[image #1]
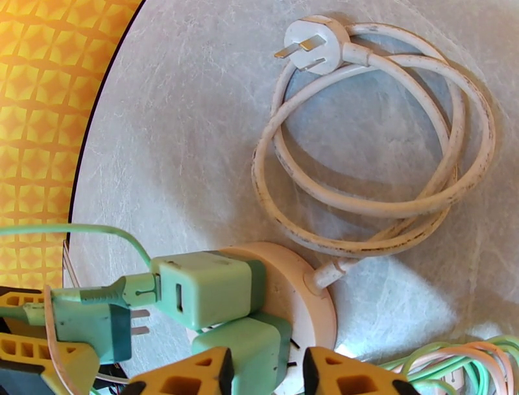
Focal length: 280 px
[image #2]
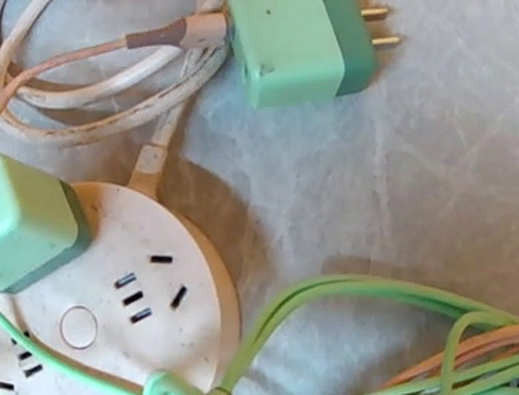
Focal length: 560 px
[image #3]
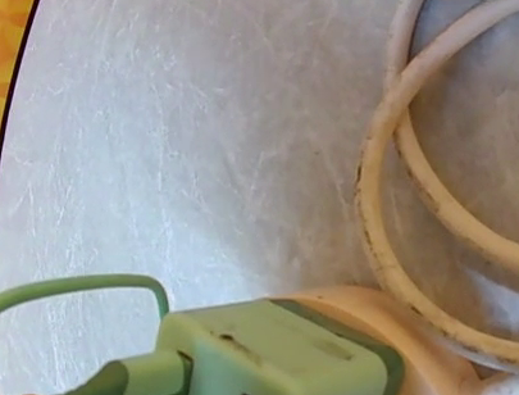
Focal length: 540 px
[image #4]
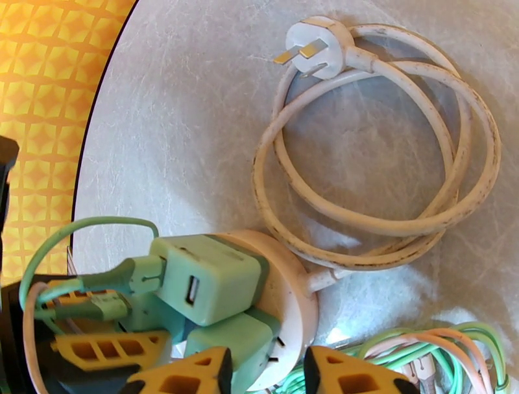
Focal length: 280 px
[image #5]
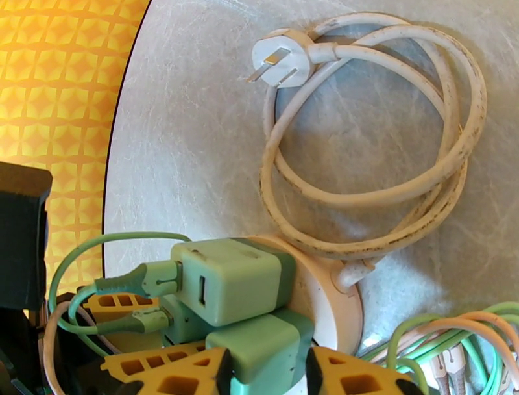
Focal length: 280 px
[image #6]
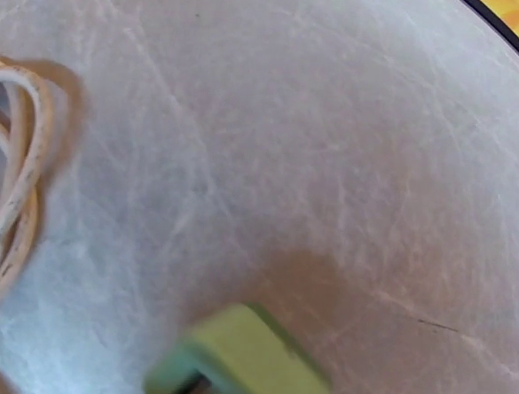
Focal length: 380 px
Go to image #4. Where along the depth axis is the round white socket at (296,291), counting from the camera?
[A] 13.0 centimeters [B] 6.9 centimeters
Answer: [A]
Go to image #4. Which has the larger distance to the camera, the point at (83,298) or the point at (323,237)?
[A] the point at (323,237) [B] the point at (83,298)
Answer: [A]
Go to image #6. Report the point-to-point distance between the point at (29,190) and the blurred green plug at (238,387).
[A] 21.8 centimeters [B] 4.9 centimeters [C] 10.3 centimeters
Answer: [C]
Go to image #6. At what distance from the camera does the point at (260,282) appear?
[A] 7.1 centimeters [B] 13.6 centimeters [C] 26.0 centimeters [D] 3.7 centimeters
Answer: [B]
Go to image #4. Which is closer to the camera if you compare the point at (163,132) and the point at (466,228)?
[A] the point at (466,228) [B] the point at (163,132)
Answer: [A]
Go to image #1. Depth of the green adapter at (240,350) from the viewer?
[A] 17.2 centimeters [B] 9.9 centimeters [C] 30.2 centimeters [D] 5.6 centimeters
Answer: [B]
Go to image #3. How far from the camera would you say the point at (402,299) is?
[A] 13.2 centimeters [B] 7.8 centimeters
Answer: [A]
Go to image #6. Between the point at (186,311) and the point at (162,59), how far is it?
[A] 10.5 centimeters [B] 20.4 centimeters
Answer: [A]
